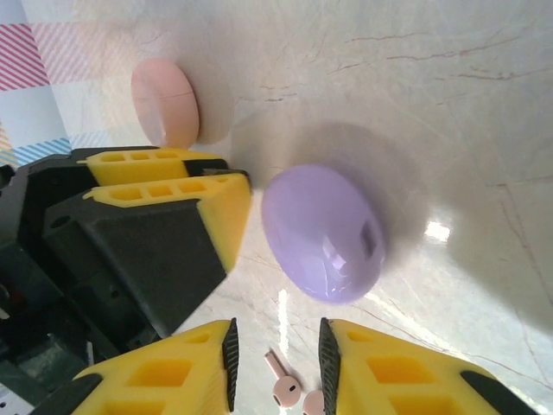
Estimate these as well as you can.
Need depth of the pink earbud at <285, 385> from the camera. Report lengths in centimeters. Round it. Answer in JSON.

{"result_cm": 19}

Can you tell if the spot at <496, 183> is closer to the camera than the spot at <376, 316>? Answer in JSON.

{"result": true}

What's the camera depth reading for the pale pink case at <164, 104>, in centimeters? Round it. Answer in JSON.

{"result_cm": 16}

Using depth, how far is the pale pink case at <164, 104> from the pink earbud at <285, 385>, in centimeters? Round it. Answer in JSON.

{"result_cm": 17}

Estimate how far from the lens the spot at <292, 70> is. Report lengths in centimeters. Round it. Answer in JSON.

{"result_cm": 12}

